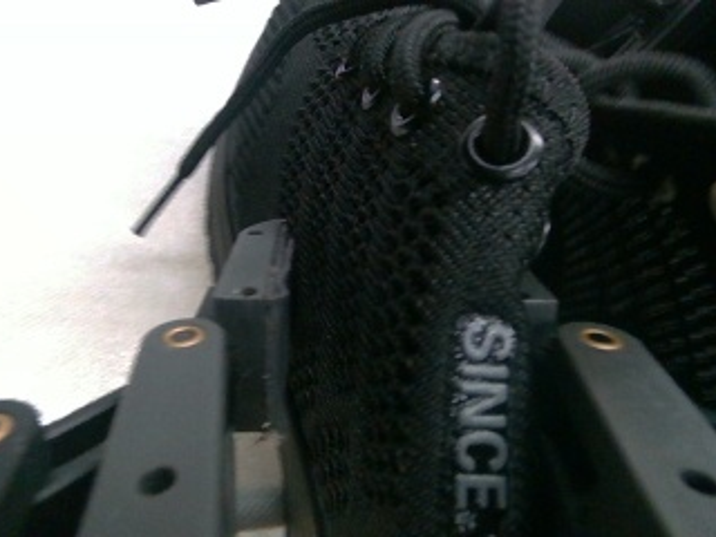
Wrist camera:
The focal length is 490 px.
[INFO] depth of pixel <318, 157>: 99 mm.
[INFO] pixel <430, 285> camera range: 73 mm.
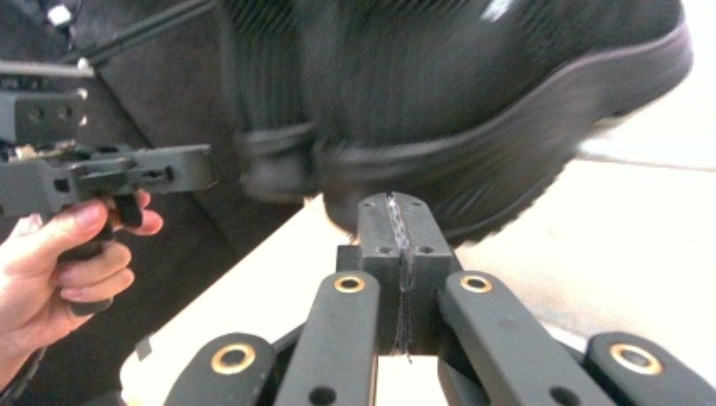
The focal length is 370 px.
[INFO] depth of pixel <235, 288>: 539 mm.
[INFO] pixel <414, 225> camera range: 90 mm.
